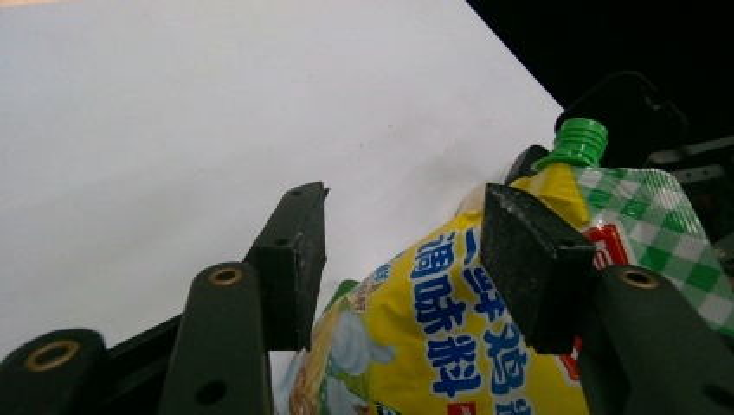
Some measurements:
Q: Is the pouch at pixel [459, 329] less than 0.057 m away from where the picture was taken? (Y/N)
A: N
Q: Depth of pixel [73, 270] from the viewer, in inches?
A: 8 in
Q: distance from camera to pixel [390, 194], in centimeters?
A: 33 cm
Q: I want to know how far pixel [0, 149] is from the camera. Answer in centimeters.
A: 21 cm
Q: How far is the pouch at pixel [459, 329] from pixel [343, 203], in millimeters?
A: 174 mm
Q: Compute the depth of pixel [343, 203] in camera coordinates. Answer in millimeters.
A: 299 mm
